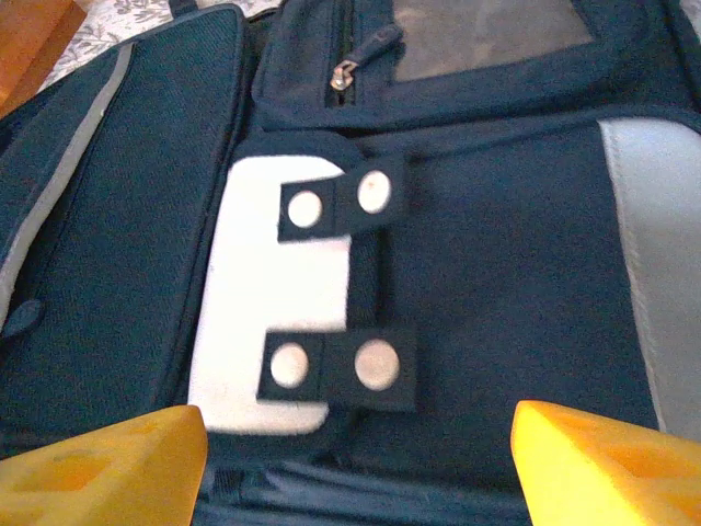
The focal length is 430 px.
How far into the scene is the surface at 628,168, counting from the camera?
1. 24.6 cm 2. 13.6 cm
2
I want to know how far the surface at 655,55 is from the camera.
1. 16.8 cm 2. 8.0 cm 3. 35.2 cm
1
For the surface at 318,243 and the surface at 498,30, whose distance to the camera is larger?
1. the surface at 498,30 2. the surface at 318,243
1
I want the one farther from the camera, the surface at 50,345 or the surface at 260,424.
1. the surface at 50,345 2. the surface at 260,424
1
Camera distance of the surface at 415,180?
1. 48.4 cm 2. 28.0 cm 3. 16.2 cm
3
